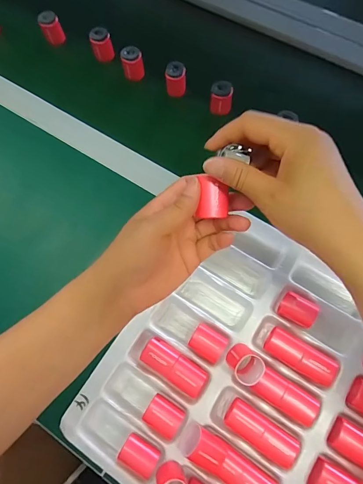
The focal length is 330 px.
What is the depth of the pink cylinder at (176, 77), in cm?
50.0
